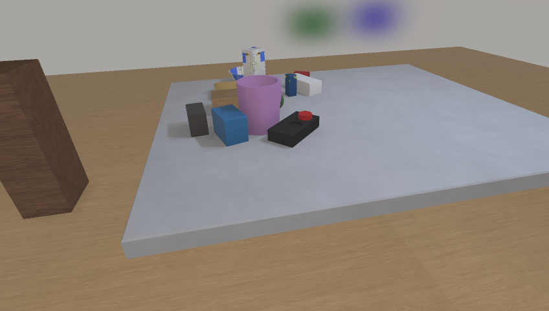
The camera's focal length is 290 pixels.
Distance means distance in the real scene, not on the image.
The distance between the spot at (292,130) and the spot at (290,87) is 233 mm.
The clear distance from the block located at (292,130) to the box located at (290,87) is 144 mm.
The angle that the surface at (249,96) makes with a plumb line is 2°.
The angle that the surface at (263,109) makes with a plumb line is 2°.
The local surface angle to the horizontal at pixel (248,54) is 90°.
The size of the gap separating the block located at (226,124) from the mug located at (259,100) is 6 mm.
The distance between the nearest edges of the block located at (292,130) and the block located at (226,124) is 34 mm.
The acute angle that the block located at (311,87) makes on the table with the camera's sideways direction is 54°.
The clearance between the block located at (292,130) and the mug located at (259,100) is 7 mm.
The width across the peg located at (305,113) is 25 mm.
